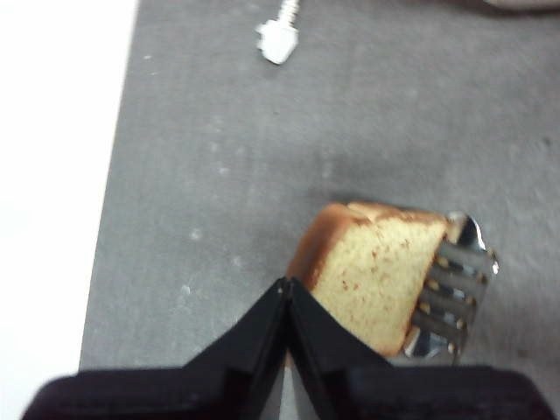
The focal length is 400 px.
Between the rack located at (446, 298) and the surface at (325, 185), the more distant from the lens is the surface at (325, 185).
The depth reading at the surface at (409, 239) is 26.1 cm.
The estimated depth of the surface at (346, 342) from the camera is 8.8 cm.
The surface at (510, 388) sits 5.3 cm from the camera.
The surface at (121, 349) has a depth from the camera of 54.5 cm.
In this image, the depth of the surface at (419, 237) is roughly 27.1 cm.
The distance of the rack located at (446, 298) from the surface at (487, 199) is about 7.9 cm.
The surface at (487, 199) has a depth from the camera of 28.9 cm.
